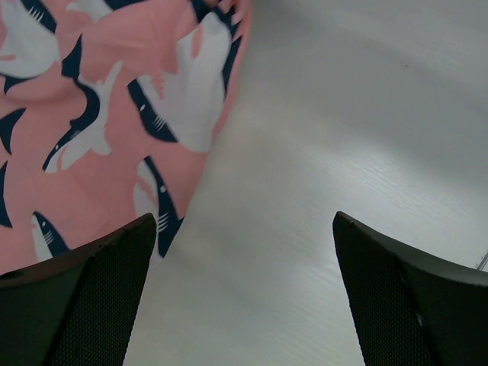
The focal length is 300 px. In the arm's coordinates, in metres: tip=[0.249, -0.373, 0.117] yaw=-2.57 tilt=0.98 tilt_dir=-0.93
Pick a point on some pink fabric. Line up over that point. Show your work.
Pink fabric: at (73, 188)
Going straight down, the gripper lands at: (254, 215)
Gap right in the image: about -0.154 m
Gap up in the image: about 0.024 m
Image right, in the arm's axes = (cos(yaw), sin(yaw)) = (cos(-2.57), sin(-2.57)) = (-0.841, -0.541)
Image up, in the arm's axes = (-sin(yaw), cos(yaw)) = (0.541, -0.841)
Move = gap right * image right + gap up * image up = -0.154 * (-0.841, -0.541) + 0.024 * (0.541, -0.841) = (0.142, 0.063) m
New position = tip + move = (0.249, -0.373) + (0.142, 0.063) = (0.391, -0.310) m
Length of the move = sqrt(0.142^2 + 0.063^2) = 0.155 m
Already lined up (within 0.02 m)? 0.155 >= 0.02, so no
